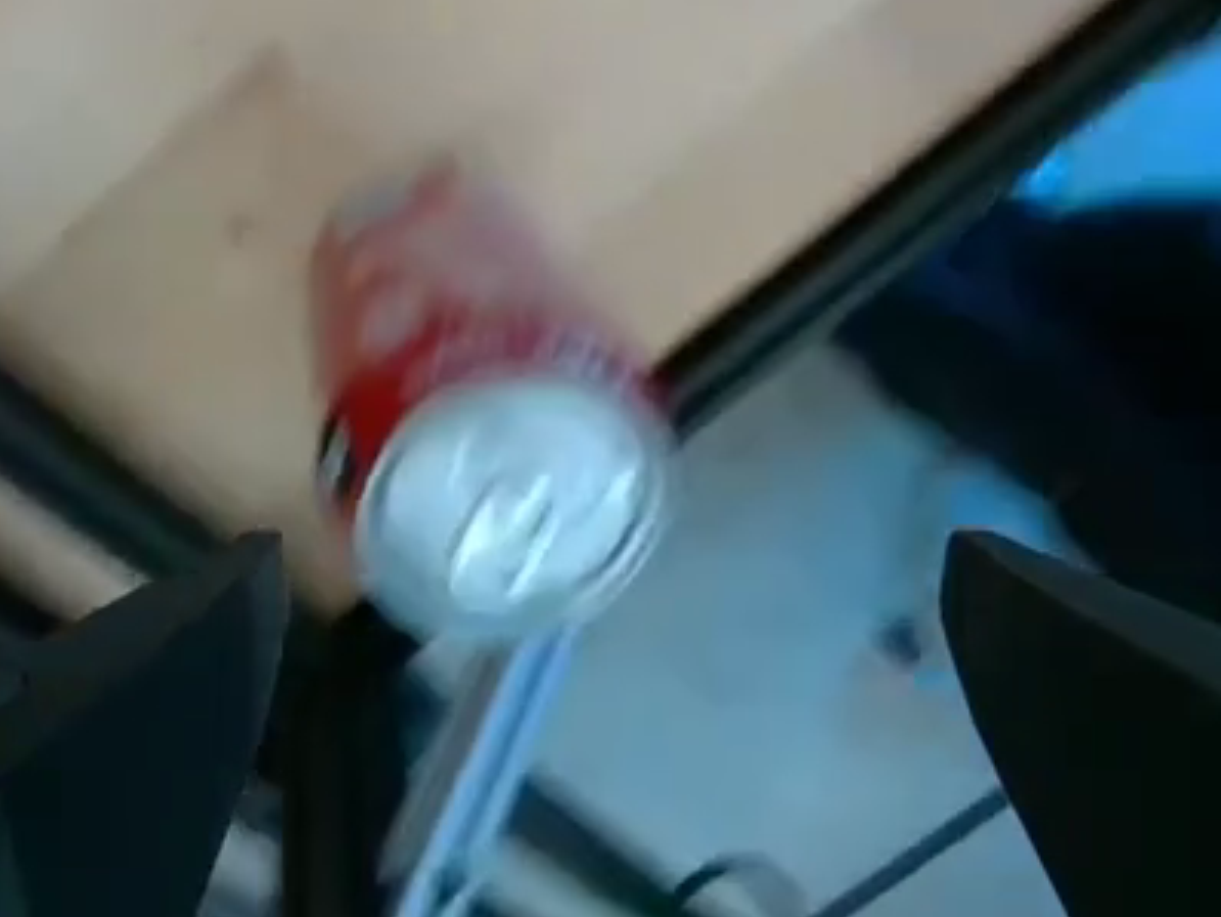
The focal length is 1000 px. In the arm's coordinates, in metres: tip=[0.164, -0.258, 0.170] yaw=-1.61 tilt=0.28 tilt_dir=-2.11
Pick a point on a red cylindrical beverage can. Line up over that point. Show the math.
Red cylindrical beverage can: at (458, 446)
Where the gripper would land: (443, 275)
Error right in the picture ≈ -0.004 m
Error up in the picture ≈ -0.020 m
Picture right, in the arm's axes = (cos(yaw), sin(yaw)) = (cos(-1.61), sin(-1.61)) = (-0.039, -0.999)
Picture up, in the arm's axes = (-sin(yaw), cos(yaw)) = (0.999, -0.039)
Move = error right × picture right + error up × picture up = -0.004 × (-0.039, -0.999) + (-0.020) × (0.999, -0.039) = (-0.020, 0.005) m
New position = tip + move = (0.164, -0.258) + (-0.020, 0.005) = (0.144, -0.253) m
Length of the move = √((-0.020)² + 0.005²) = 0.021 m
Already lined up (within 0.02 m)? 0.021 ≥ 0.02, so no
